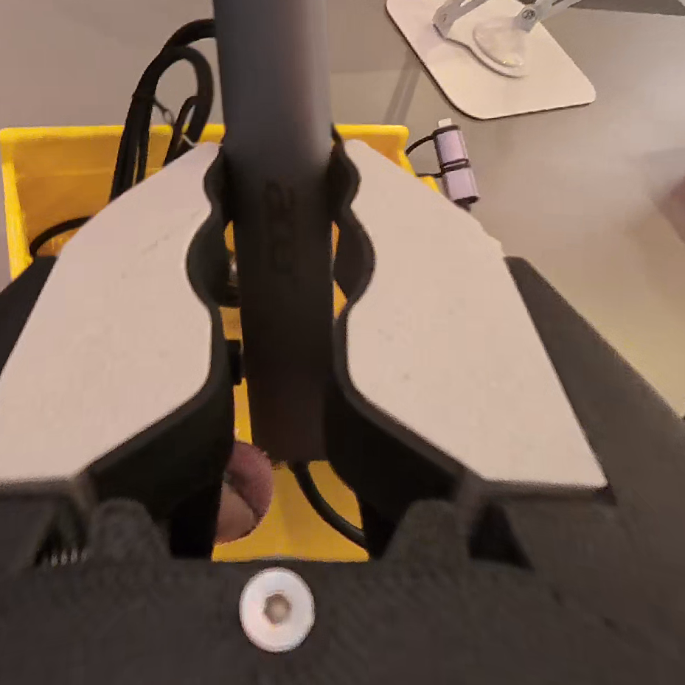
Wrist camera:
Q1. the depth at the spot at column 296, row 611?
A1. 0.057 m.

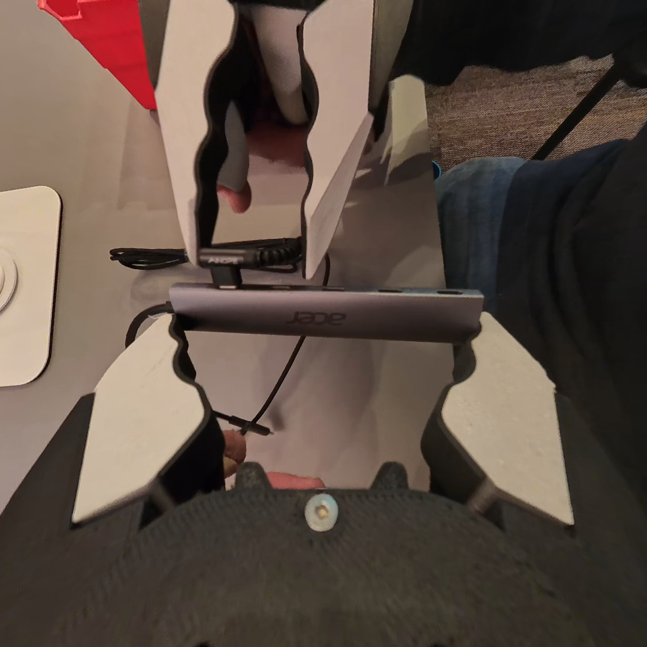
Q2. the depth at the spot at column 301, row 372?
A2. 0.255 m.

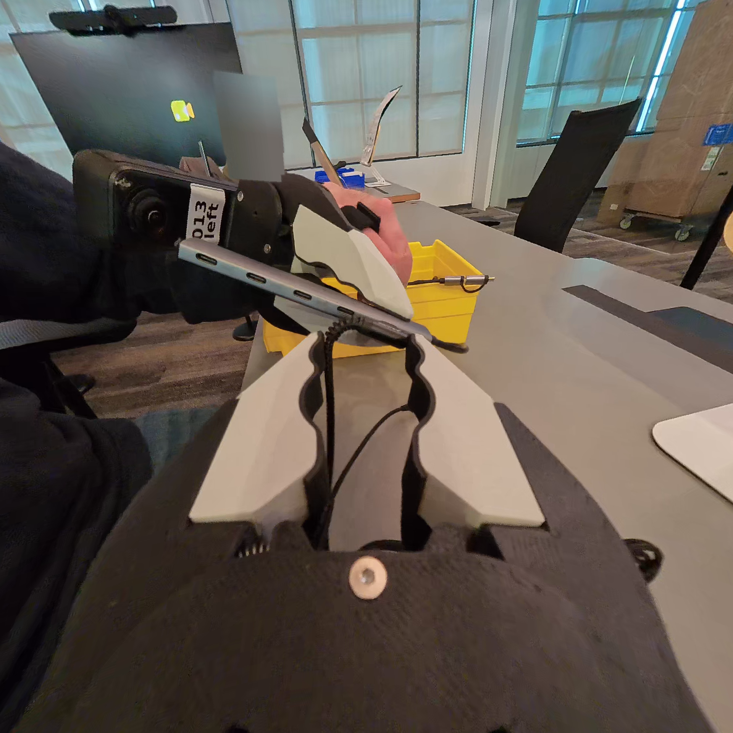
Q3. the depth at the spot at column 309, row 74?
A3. 3.943 m.

